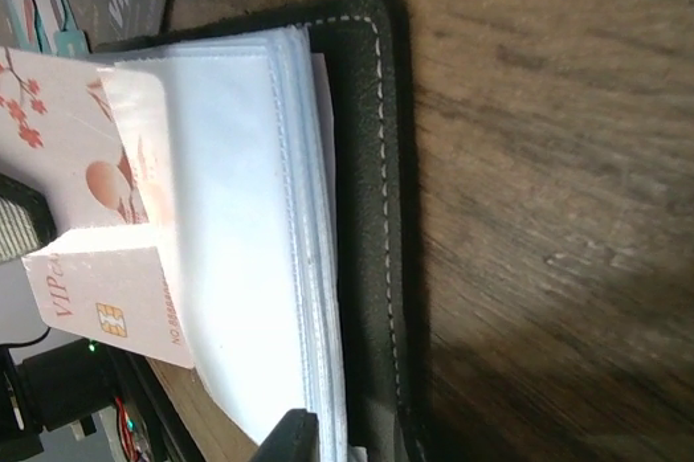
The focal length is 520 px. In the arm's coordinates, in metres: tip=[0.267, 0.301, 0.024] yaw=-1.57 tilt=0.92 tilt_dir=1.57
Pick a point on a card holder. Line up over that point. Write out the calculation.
Card holder: pixel (356, 28)
Spot straight below the gripper: (381, 425)
Gap right in the picture ≈ -0.007 m
Gap up in the picture ≈ 0.069 m
Picture right, in the arm's axes = (cos(yaw), sin(yaw)) = (cos(-1.57), sin(-1.57)) = (0.001, -1.000)
Picture up, in the arm's axes = (-sin(yaw), cos(yaw)) = (1.000, 0.001)
Move = gap right × picture right + gap up × picture up = -0.007 × (0.001, -1.000) + 0.069 × (1.000, 0.001) = (0.069, 0.007) m
Goal = tip + move = (0.267, 0.301) + (0.069, 0.007) = (0.336, 0.308) m
Length of the move = √(0.069² + 0.007²) = 0.069 m
Lined up before moving (within 0.02 m)? 0.069 ≥ 0.02, so no
